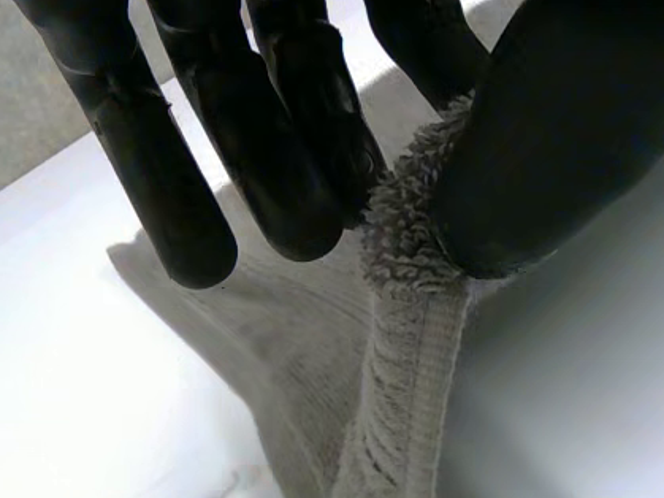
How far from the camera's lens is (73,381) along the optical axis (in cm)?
35.9

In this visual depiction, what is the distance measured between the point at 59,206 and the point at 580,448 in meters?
0.51

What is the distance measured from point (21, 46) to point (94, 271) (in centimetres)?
34.6

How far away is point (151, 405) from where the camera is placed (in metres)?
0.31

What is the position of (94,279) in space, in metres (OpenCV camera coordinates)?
(-0.162, 0.022, 0.437)

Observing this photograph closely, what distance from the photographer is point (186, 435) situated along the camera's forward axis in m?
0.28

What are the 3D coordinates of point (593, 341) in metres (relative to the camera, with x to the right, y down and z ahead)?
(0.099, 0.035, 0.228)

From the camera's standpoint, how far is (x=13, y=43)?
66.0 centimetres

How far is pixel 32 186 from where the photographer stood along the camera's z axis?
0.66 metres

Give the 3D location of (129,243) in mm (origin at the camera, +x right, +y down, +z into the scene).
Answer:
(-143, -4, 451)

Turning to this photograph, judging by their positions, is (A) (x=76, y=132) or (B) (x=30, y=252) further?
(A) (x=76, y=132)

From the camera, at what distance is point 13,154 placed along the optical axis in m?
0.70

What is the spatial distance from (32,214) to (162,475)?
40.2 centimetres

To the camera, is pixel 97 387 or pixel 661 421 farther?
pixel 97 387

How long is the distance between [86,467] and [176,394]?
0.05 meters

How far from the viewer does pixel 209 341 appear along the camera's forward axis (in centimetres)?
32.7

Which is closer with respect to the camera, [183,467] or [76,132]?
[183,467]

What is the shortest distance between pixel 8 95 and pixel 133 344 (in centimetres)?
44.6

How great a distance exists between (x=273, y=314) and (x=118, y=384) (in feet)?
0.31

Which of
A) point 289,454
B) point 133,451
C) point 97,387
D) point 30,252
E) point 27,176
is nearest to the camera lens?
point 289,454

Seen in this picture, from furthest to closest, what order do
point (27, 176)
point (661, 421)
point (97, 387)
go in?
point (27, 176) → point (97, 387) → point (661, 421)

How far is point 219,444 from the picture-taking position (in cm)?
27.1

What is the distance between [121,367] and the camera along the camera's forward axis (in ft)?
1.14
